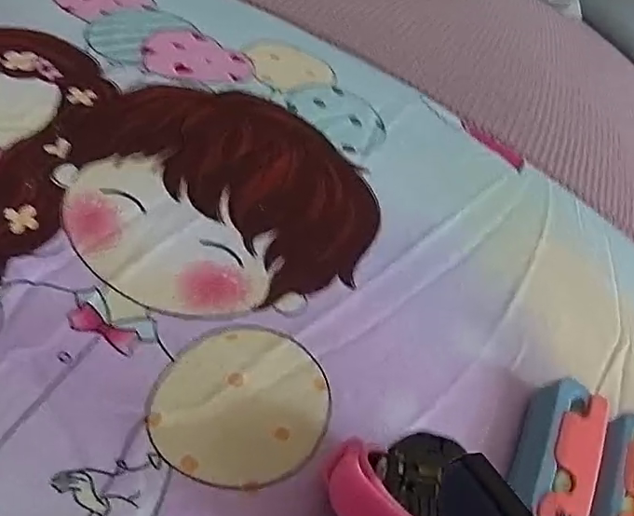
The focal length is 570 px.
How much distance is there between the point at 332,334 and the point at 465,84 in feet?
0.950

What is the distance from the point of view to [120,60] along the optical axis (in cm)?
28.2

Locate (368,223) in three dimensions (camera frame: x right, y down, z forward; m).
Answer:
(0.024, -0.016, 0.269)

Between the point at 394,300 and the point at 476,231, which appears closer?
the point at 394,300

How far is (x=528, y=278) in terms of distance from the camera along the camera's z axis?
29.0 centimetres

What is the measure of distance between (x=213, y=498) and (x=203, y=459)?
14 millimetres

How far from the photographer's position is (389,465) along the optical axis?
0.172 meters

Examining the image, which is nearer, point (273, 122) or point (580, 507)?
point (580, 507)

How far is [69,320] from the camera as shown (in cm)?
19.0

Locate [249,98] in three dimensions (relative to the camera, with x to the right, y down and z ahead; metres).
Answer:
(-0.034, -0.086, 0.297)

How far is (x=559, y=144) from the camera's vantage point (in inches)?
17.00

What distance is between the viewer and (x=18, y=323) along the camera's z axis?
7.11 inches

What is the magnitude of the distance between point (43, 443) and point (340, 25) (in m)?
0.375

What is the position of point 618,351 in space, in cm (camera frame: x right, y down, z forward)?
(17.1, 4.8, 28.5)

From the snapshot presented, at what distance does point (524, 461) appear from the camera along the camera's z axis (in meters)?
0.211

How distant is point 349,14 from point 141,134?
10.35 inches

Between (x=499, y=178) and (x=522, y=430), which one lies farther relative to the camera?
(x=499, y=178)

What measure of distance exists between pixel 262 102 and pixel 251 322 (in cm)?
13.5

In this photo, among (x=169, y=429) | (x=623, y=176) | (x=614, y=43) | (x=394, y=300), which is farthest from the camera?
(x=614, y=43)

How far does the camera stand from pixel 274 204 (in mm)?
253

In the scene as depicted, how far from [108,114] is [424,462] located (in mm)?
204

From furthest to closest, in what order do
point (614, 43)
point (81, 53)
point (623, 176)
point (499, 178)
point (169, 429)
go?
point (614, 43) → point (623, 176) → point (499, 178) → point (81, 53) → point (169, 429)

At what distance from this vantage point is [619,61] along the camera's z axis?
693mm
